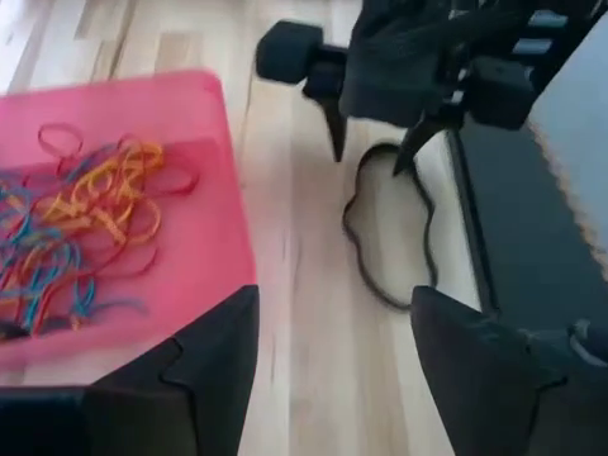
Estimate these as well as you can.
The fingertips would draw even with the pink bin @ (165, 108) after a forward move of 0.251 m.
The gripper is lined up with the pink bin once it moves 0.121 m left and 0.036 m up.
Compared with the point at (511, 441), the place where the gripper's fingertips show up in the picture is higher.
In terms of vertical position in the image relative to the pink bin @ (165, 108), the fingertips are further down.
